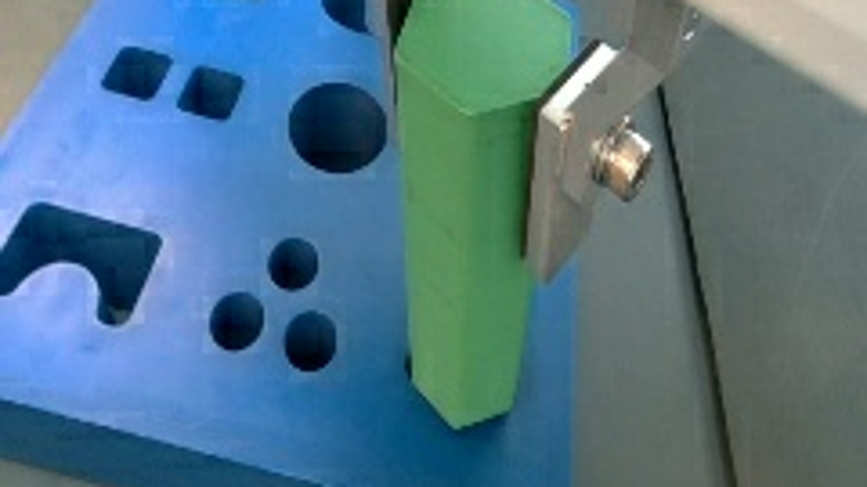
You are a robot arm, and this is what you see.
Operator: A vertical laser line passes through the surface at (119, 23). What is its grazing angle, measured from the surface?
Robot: 89°.
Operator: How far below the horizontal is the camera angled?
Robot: 49°.
